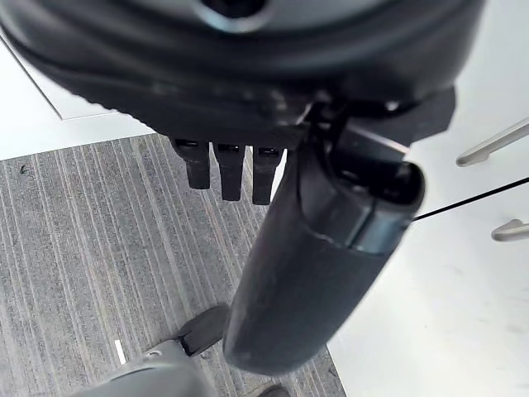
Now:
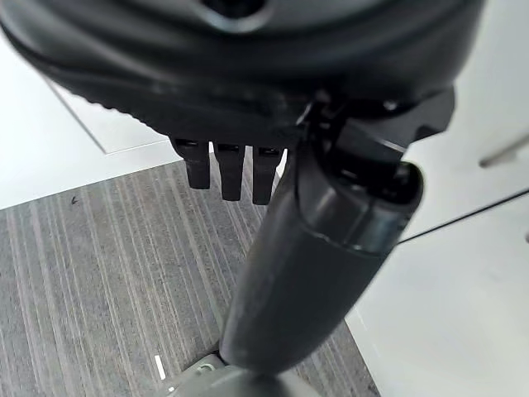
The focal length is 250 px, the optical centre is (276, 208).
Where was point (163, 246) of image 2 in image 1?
[126, 226]
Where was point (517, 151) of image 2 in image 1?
[490, 152]
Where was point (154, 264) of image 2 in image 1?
[116, 244]
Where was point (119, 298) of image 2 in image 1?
[75, 279]
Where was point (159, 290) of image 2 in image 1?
[121, 272]
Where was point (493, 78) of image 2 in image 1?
[482, 79]
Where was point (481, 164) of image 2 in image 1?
[458, 162]
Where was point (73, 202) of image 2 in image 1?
[23, 171]
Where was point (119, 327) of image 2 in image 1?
[75, 309]
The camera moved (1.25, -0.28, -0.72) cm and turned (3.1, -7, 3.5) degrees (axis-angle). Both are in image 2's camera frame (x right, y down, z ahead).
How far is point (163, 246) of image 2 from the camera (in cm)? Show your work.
Same point in image 1: (126, 226)
Lens distortion: small
Corrected for the turn = (126, 226) rotated by (-3.1, 7, -3.5) degrees = (166, 246)
Disparity in x = 166 − 163 = 3 px, too small to triangulate
Depth ≈ 61.6 cm
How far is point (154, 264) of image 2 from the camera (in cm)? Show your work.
Same point in image 1: (116, 244)
Lens distortion: small
Corrected for the turn = (116, 244) rotated by (-3.1, 7, -3.5) degrees = (157, 263)
Disparity in x = 157 − 154 = 3 px, too small to triangulate
Depth ≈ 60.1 cm
